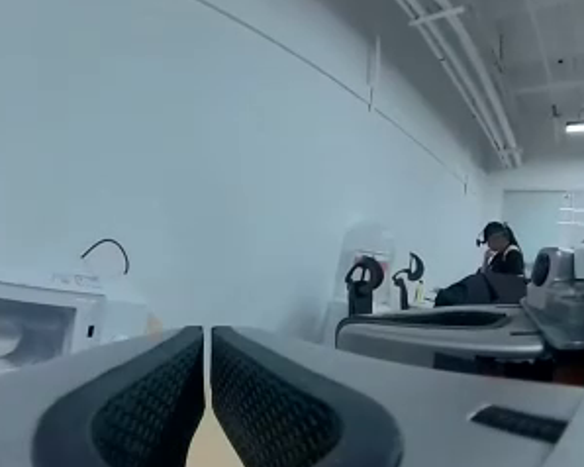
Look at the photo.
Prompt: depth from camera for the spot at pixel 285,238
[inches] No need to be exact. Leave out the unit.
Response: 59

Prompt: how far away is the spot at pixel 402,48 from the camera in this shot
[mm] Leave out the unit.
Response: 2381

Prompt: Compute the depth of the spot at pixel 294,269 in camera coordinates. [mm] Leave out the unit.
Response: 1594

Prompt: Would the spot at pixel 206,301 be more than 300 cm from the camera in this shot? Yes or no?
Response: No.

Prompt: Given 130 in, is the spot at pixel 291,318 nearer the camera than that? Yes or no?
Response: Yes.

